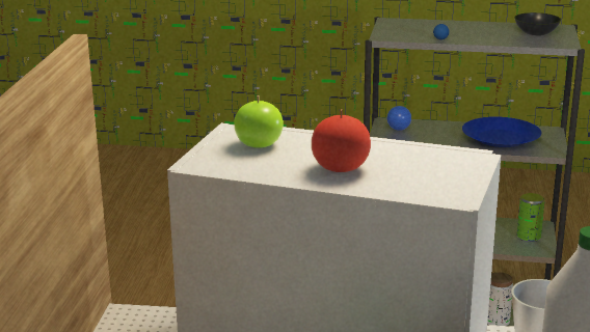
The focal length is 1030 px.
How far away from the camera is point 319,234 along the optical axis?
1.24m

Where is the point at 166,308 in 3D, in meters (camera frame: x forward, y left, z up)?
(1.597, 0.199, -0.222)

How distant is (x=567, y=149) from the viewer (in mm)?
2621

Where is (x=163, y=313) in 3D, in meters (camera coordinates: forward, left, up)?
(1.582, 0.202, -0.228)

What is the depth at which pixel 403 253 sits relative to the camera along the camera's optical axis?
1215 mm

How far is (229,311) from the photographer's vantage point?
52.34 inches

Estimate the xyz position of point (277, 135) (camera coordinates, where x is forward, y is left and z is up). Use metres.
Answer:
(1.334, 0.022, 0.040)

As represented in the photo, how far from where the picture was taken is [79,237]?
1.46m

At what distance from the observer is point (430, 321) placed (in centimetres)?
123.8

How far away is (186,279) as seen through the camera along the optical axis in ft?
4.37

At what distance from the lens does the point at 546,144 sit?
2.72 metres

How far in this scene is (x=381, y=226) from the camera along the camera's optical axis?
121.1 cm
